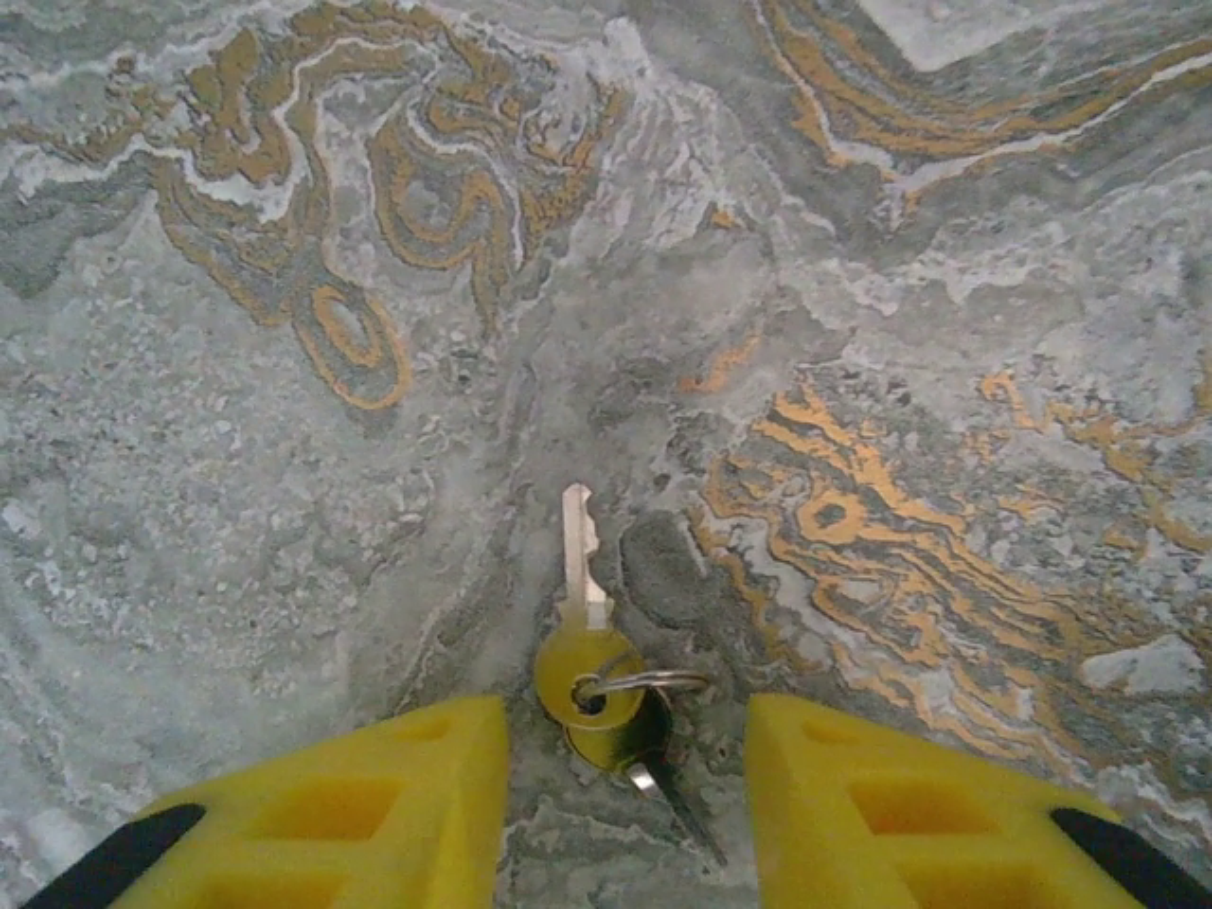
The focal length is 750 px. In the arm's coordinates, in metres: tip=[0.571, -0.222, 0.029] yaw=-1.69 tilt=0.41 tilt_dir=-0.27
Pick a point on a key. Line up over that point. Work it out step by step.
Key: pixel (582, 569)
Going straight down, the gripper lands at: (625, 735)
Gap right in the image ≈ -0.004 m
Gap up in the image ≈ 0.021 m
Image right, in the arm's axes = (cos(yaw), sin(yaw)) = (cos(-1.69), sin(-1.69)) = (-0.119, -0.993)
Image up, in the arm's axes = (-sin(yaw), cos(yaw)) = (0.993, -0.119)
Move = gap right × image right + gap up × image up = -0.004 × (-0.119, -0.993) + 0.021 × (0.993, -0.119) = (0.021, 0.001) m
Target = tip + move = (0.571, -0.222) + (0.021, 0.001) = (0.592, -0.221) m
Distance to move = √(0.021² + 0.001²) = 0.021 m
Lined up before the move (within 0.02 m)? 0.021 ≥ 0.02, so no
